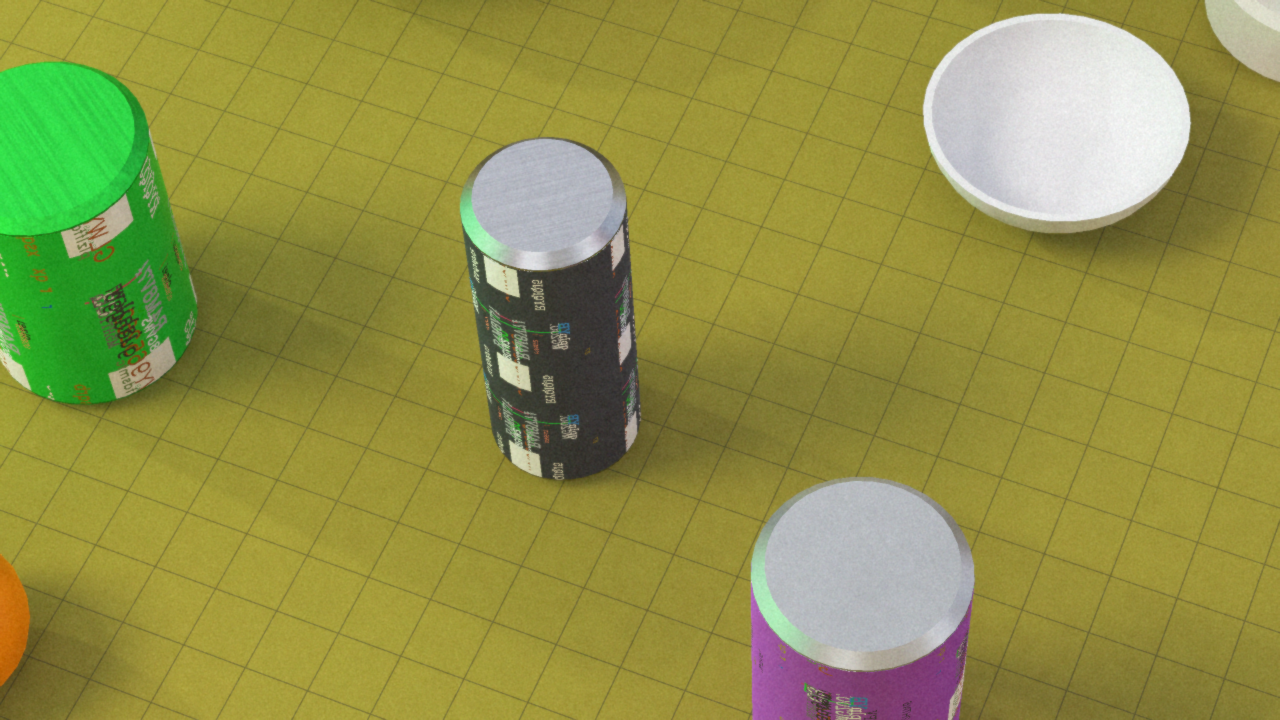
Would a 7.6 centimetres slot accommodate the bowl widthwise?
Nope.
How far away does the bowl sit from the point where this was shot?
110.9 centimetres.
From where this photo was taken, how far away is the can at (85, 240)?
97.9 centimetres.
